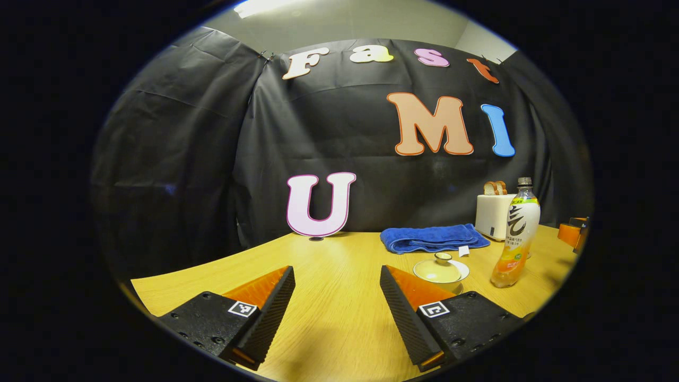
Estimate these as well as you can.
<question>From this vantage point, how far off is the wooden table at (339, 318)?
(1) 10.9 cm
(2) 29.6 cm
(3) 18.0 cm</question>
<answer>3</answer>
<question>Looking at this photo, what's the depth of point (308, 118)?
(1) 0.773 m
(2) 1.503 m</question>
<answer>1</answer>
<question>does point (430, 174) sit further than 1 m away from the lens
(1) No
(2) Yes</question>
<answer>1</answer>
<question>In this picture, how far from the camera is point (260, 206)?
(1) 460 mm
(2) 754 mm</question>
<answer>2</answer>
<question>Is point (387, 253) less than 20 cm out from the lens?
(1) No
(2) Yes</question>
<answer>1</answer>
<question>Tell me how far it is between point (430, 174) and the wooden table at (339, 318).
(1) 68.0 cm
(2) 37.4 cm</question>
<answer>1</answer>
